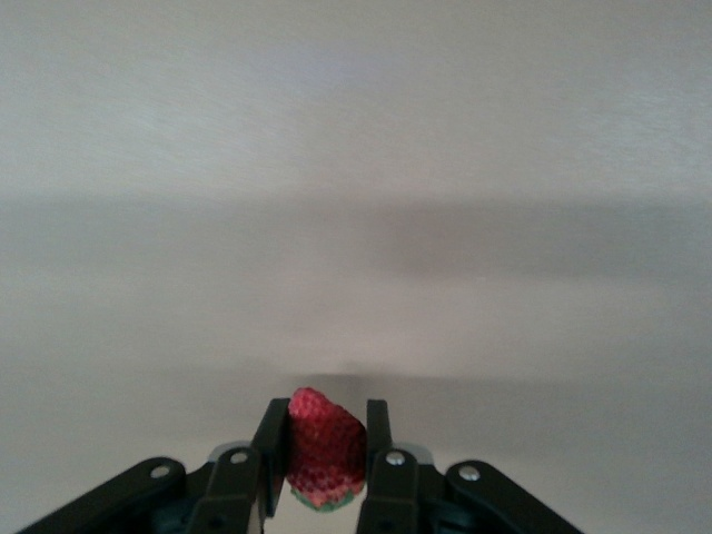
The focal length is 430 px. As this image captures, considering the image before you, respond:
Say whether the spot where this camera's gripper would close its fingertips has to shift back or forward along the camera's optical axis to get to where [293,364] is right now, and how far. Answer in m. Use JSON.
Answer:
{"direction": "forward", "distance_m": 0.019}

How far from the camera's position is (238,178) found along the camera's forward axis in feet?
0.554

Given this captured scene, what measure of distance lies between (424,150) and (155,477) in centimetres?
13.3

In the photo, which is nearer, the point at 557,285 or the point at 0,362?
the point at 557,285

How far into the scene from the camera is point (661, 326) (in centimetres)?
16.5

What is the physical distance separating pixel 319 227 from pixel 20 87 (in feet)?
0.432

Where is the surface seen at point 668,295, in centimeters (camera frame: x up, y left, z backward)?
(-1.0, -11.7, -16.2)

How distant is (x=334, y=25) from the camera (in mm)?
154

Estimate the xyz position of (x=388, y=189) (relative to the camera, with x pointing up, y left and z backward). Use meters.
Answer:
(0.030, -0.011, -0.164)

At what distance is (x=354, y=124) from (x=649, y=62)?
0.104m

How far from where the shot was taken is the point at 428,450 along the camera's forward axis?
0.185 m

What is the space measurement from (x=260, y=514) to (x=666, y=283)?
0.531 ft

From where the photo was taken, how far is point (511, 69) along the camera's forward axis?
0.495ft

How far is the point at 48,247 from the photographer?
18.3cm

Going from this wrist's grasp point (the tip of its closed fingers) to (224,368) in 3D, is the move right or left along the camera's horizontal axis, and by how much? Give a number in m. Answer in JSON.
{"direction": "left", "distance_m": 0.048}

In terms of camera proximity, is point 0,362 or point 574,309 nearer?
point 574,309

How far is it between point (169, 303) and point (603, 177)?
17.8cm

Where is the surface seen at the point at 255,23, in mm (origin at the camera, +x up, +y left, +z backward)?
(90, 38, -156)

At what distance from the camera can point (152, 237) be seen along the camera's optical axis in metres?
0.177

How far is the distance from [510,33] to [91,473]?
0.263 m

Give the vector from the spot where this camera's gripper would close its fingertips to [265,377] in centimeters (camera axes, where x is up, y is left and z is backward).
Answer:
(1.3, 3.0, -2.2)

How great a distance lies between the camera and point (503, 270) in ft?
0.545

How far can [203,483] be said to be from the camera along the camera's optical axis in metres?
0.114

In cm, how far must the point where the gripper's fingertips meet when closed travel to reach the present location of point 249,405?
4.5
